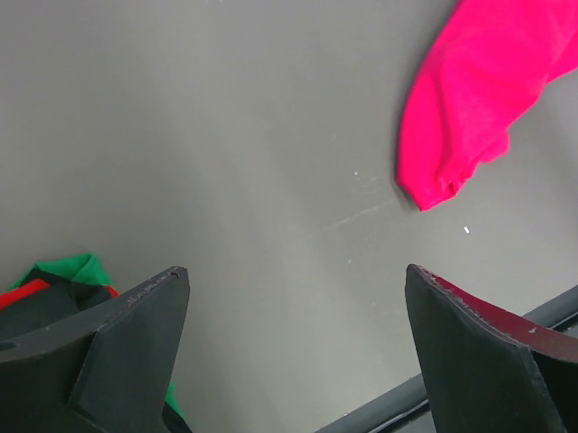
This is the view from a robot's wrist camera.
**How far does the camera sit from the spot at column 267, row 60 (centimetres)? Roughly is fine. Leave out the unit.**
41

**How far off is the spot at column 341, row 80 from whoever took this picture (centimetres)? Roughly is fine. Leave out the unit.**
42

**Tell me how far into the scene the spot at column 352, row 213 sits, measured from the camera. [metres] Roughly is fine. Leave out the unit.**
0.41

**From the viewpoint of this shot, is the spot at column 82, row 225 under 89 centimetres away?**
yes

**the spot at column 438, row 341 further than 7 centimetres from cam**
yes

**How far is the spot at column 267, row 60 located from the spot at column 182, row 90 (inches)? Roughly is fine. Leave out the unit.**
4

